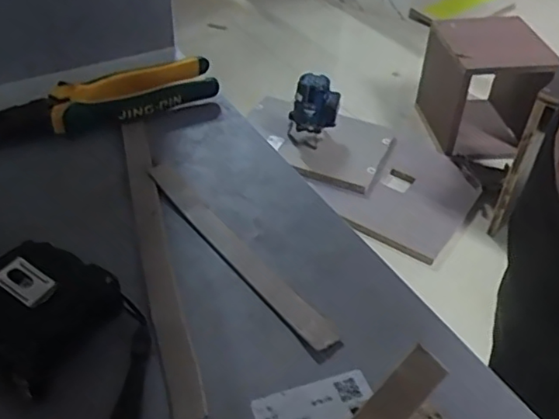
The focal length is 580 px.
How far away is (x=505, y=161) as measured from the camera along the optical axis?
1.468 m

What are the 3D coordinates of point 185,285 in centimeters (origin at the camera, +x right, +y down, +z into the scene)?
(-5.5, 4.4, 33.7)

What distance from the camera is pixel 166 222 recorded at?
37.5 centimetres

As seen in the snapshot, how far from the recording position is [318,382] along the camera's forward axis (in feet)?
0.966

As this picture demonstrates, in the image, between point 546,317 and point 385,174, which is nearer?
point 546,317

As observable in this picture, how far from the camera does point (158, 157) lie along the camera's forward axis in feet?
1.380

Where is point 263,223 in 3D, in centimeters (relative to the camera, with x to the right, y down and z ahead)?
(-1.1, 0.9, 38.7)

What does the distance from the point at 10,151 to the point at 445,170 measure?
1182 mm

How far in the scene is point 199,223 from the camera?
380 mm

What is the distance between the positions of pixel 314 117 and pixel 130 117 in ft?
3.242

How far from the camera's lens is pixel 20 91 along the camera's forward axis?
49.9 centimetres

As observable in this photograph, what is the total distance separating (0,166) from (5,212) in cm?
4.7

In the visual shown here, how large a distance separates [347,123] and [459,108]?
0.893 ft

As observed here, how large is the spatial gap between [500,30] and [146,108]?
1311mm

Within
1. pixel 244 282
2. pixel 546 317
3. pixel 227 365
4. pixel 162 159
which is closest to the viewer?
pixel 227 365

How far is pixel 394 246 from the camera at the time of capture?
1.251 m

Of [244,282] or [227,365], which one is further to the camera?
[244,282]

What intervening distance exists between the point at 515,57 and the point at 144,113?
1.311m

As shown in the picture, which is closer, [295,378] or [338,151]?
[295,378]

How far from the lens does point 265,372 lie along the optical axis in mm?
297

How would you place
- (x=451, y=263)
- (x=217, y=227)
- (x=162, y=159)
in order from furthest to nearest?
(x=451, y=263) > (x=162, y=159) > (x=217, y=227)

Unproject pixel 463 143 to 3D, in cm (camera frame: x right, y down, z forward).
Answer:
(47.1, -17.0, 151.9)

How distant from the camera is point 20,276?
0.287m
